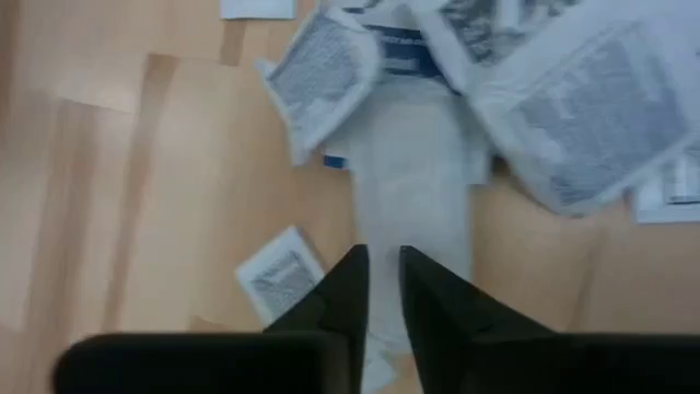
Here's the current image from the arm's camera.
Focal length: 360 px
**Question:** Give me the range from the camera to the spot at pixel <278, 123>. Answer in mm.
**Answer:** 130

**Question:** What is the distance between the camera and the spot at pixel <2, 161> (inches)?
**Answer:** 6.6

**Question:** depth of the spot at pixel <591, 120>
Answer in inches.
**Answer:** 3.6

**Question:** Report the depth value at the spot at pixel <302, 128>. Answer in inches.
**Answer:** 4.6

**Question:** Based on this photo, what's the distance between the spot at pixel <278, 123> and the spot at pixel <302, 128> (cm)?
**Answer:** 1.7

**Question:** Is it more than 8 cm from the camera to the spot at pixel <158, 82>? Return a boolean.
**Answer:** true

